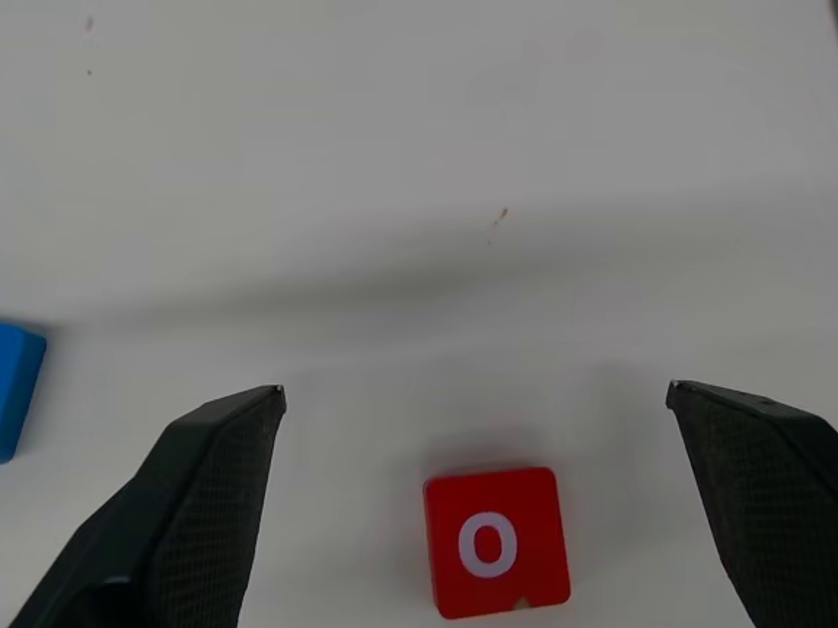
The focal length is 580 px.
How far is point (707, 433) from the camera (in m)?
0.092
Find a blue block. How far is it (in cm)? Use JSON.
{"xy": [2, 356], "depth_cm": 13.2}
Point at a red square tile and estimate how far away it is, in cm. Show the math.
Pixel: (497, 554)
Endpoints: (486, 472), (505, 611)
Apparent size = √((505 - 486)² + (611 - 472)²) = 140 px
True size ≈ 2.9 cm
Depth = focal length · true size / apparent size = 580 · 2.9 / 140 = 12.0 cm
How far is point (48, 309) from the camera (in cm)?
14.6
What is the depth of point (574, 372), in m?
0.157
